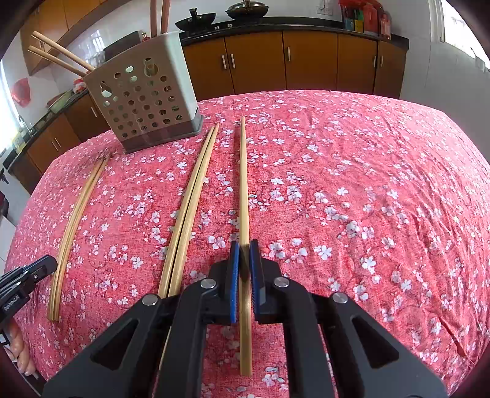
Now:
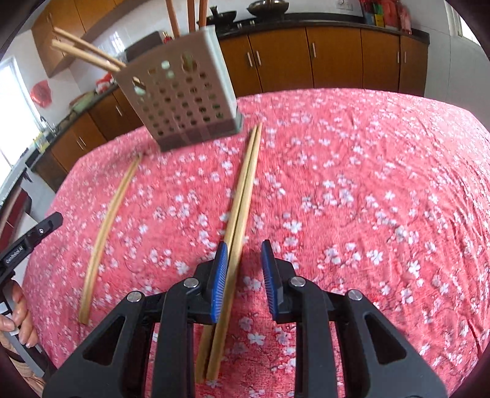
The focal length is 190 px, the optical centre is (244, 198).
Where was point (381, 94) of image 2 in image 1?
[347, 95]
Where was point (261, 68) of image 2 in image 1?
[235, 71]
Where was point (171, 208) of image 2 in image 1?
[130, 207]
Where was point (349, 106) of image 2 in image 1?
[310, 106]
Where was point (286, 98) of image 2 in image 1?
[247, 99]
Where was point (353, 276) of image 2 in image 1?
[299, 271]
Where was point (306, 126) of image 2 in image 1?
[262, 126]
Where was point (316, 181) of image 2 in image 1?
[265, 178]
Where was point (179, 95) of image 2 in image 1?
[142, 98]
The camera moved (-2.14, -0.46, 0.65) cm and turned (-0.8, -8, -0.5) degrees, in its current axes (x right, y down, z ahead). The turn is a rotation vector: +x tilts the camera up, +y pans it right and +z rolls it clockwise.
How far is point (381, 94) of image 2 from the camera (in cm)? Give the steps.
Same point in image 1: (347, 95)
Lens distortion: too large to triangulate
Depth by eye ~ 24.0 cm
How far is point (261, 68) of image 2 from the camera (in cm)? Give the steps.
Same point in image 1: (235, 71)
Lens distortion: too large to triangulate
Depth by eye ~ 103.6 cm
